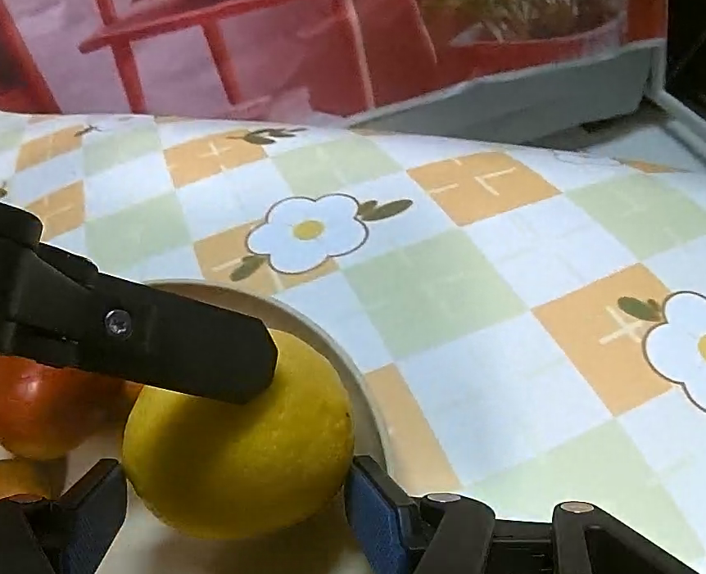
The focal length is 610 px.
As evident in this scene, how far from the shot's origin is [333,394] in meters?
0.13

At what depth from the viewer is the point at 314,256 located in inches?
10.42

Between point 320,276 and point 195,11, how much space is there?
0.62m

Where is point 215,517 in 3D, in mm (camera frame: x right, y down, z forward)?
(-28, 49, 122)

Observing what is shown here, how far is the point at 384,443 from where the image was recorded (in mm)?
154

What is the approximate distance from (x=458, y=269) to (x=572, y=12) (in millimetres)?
849

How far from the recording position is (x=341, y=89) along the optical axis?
871 mm

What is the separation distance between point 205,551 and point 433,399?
0.09 meters

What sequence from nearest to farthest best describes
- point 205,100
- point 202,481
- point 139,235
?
point 202,481, point 139,235, point 205,100

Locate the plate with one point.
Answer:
(346, 377)

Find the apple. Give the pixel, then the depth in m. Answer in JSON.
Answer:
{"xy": [35, 401], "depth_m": 0.169}

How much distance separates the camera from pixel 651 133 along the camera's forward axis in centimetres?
109.2

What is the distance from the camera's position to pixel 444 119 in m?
0.96

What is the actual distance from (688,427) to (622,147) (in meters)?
1.04

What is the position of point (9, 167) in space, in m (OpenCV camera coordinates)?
(-0.254, -0.095, 0.402)

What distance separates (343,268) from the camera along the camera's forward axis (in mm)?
257

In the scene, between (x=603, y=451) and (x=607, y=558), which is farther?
(x=603, y=451)

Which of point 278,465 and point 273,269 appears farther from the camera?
point 273,269

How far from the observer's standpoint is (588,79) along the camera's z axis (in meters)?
0.99
